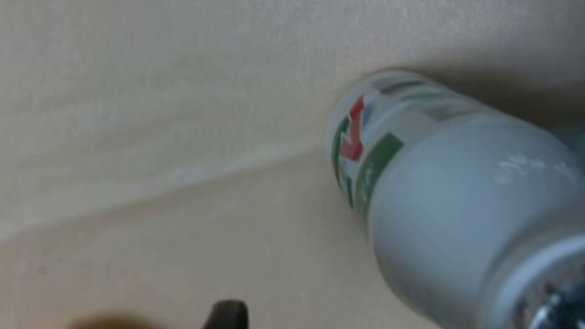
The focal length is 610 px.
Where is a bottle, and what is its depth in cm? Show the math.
Position in the image: (453, 184)
Edge pixels: (395, 292), (532, 125)
Apparent size = √((532 - 395)² + (292 - 125)²) = 216 px
Real size ≈ 5.1 cm
Distance = focal length × real size / apparent size = 610 × 5.1 / 216 = 14.4 cm
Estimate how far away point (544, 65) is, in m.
0.235
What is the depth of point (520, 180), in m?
0.129
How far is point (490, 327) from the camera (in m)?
0.112
